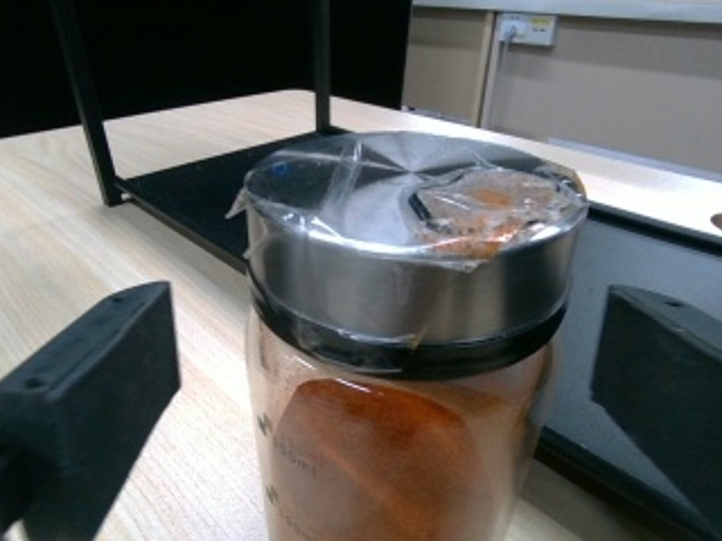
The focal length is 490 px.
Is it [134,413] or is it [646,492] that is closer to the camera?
[134,413]

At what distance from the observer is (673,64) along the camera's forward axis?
4.318 feet

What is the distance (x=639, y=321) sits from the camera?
89mm

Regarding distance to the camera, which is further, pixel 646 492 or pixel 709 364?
pixel 646 492

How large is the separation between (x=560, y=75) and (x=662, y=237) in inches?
53.41

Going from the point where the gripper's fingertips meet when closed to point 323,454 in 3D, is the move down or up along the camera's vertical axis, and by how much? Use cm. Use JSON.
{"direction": "down", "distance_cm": 3.1}

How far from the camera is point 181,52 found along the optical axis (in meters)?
1.29

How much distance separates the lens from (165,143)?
499mm

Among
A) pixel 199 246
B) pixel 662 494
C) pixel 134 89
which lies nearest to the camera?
pixel 662 494

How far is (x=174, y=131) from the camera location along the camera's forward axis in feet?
1.74

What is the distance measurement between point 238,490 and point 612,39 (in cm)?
158.8

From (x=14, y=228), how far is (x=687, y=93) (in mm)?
1541

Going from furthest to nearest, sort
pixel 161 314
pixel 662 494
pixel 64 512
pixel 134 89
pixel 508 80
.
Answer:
pixel 508 80 → pixel 134 89 → pixel 662 494 → pixel 161 314 → pixel 64 512

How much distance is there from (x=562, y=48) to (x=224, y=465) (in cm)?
161.7

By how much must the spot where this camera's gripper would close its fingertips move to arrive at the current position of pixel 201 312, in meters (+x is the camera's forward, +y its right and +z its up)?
(0.151, -0.090, -0.016)

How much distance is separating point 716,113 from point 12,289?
1.57 meters

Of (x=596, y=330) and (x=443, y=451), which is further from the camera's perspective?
(x=596, y=330)

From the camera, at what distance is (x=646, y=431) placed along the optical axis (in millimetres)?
90

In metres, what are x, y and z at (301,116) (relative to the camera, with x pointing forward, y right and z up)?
(0.609, -0.076, 0.193)

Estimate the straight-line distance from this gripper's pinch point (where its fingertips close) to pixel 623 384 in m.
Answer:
0.05

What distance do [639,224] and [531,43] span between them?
1383mm

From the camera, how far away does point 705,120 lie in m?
1.32

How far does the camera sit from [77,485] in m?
0.06

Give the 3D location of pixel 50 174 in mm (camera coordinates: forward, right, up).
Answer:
(427, -280, 87)

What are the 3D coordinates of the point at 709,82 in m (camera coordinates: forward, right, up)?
(1.283, 0.884, 0.480)

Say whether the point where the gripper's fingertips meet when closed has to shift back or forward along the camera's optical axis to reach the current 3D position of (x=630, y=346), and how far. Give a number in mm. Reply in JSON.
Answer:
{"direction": "back", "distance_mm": 21}

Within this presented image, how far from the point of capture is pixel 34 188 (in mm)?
399
